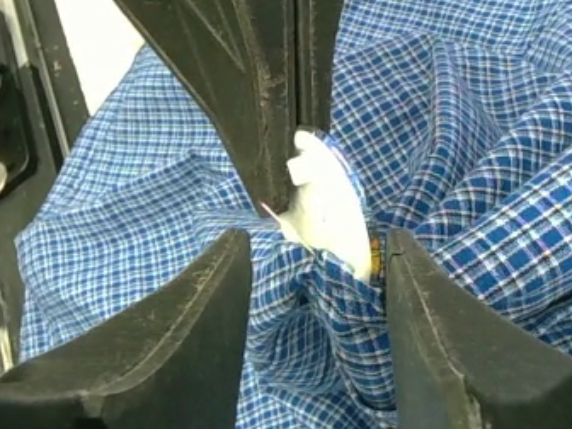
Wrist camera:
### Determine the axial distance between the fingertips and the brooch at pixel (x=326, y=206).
0.007 metres

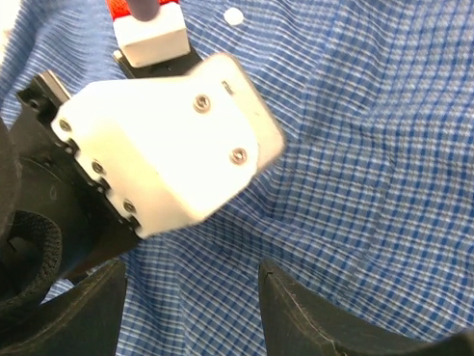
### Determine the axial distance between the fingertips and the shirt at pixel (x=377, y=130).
0.096 metres

